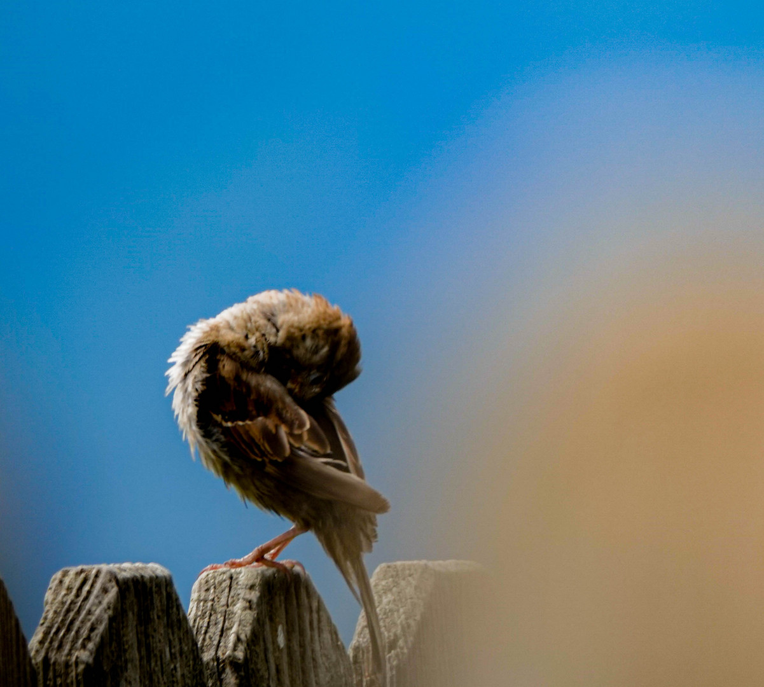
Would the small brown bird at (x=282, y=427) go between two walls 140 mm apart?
Yep
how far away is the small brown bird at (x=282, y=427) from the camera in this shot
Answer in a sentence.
It's 346 mm away.
